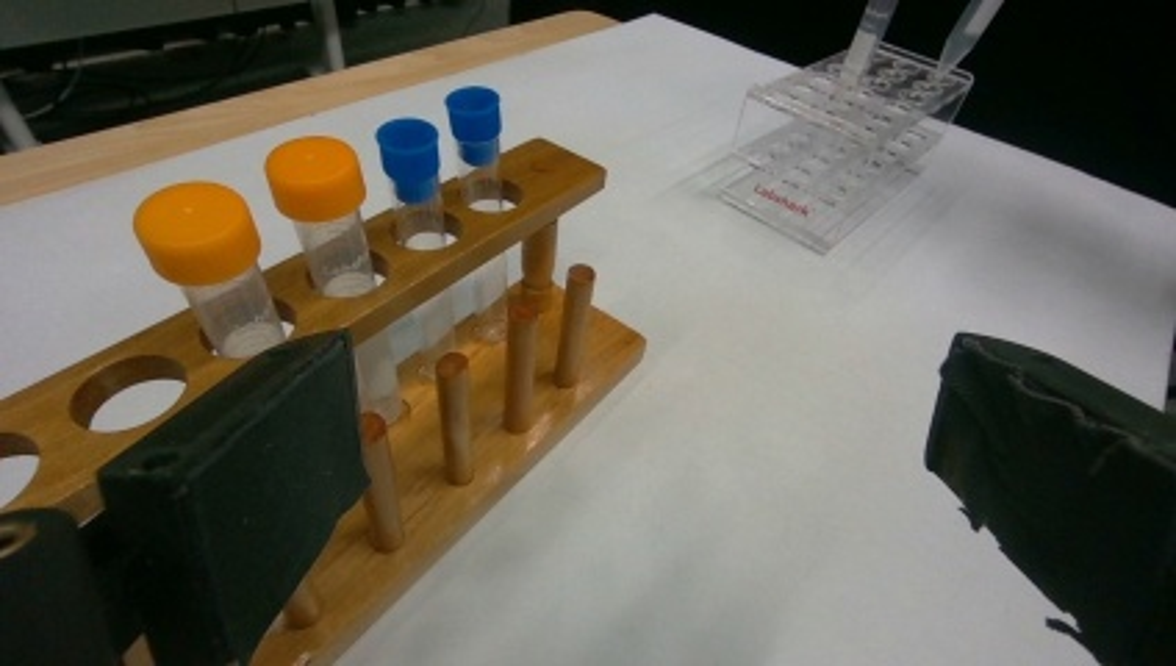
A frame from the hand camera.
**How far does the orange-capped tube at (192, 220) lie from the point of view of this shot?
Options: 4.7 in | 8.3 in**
4.7 in

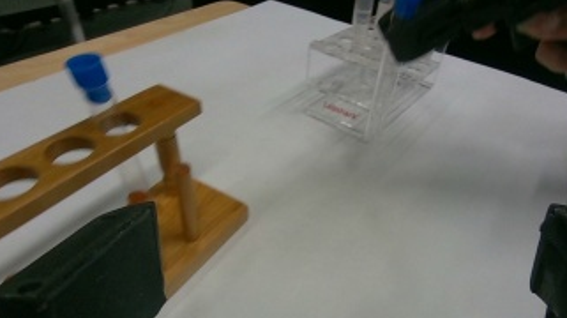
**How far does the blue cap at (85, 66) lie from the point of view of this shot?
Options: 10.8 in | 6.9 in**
6.9 in

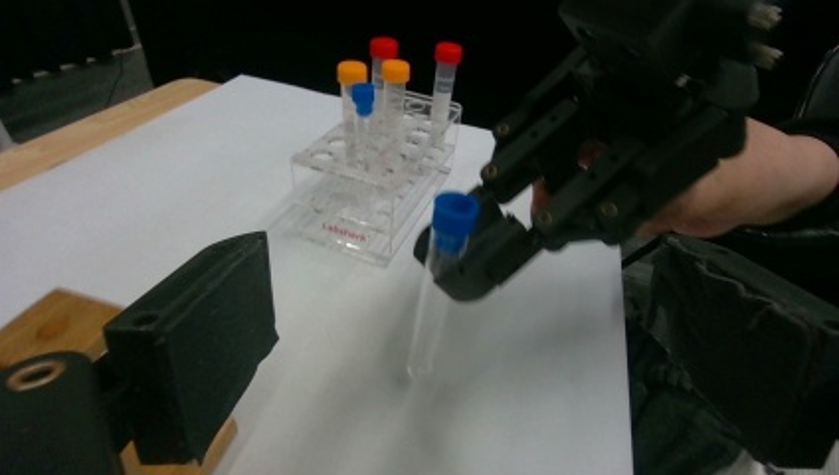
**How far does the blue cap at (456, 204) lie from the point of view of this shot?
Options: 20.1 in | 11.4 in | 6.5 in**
6.5 in

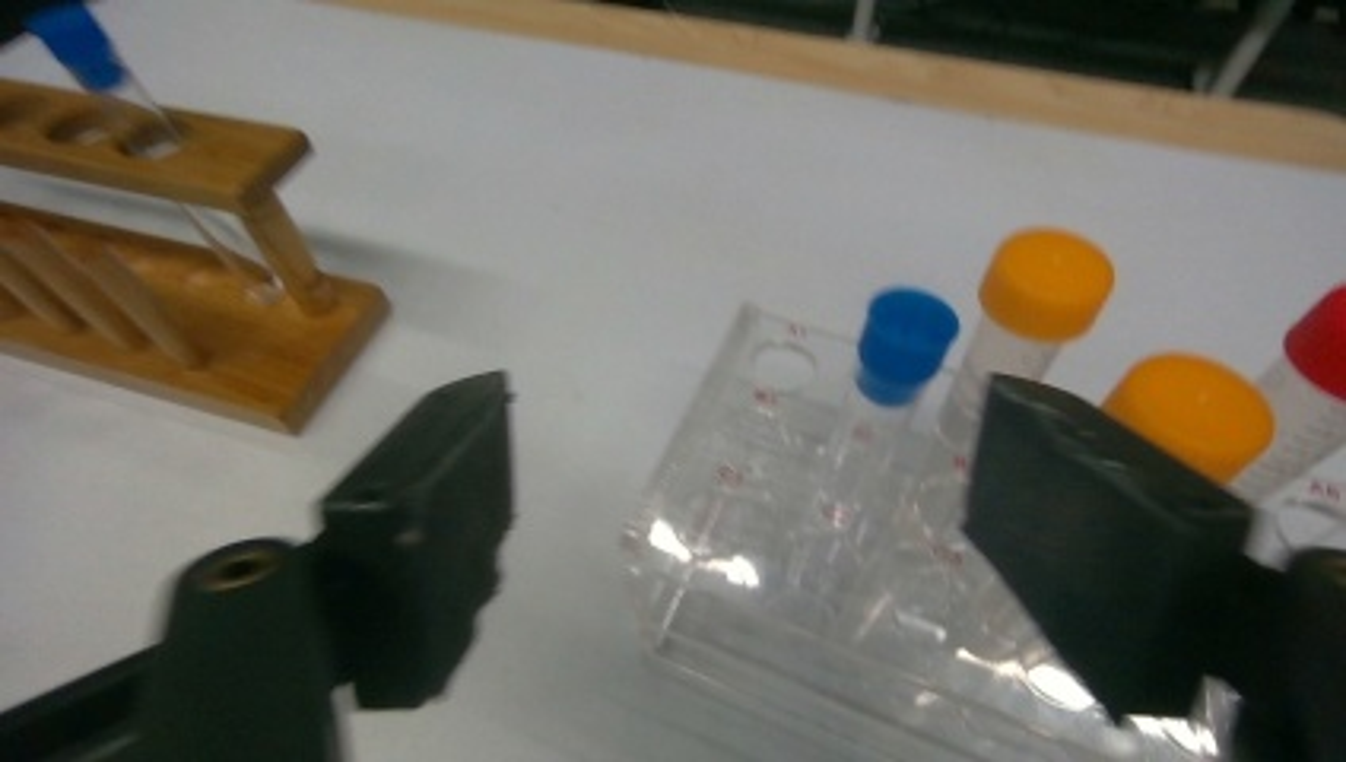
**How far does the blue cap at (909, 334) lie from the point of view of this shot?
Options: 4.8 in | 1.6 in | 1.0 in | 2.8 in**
4.8 in

